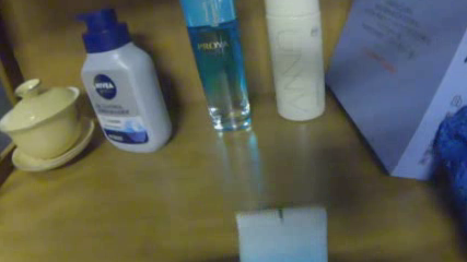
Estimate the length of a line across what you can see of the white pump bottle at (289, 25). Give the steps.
Physical size ≈ 4.3 cm
Edge pixels: (267, 28), (322, 21)
Size in pixels = √((322 - 267)² + (28 - 21)²) = 55 px
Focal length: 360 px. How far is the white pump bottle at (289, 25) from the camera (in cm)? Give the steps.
Depth = focal length × physical size / size in pixels = 360 × 4.3 / 55 = 28.1 cm
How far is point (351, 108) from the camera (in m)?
0.29
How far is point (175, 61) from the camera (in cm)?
33.5
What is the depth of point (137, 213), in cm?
23.3
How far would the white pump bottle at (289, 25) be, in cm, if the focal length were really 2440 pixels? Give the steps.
Depth = focal length × physical size / size in pixels = 2440 × 4.3 / 55 = 190.8 cm
